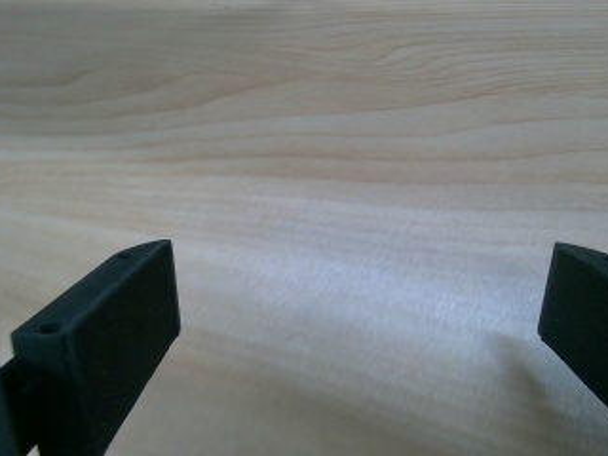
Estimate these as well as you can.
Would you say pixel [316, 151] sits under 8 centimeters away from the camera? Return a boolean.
false
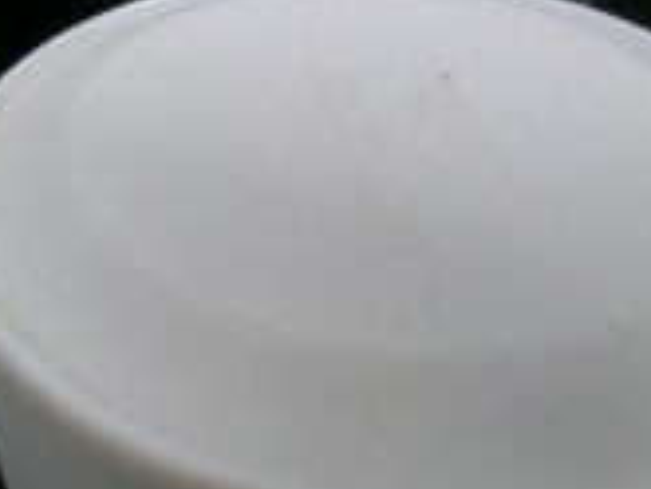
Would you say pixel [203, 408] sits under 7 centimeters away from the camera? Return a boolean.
true
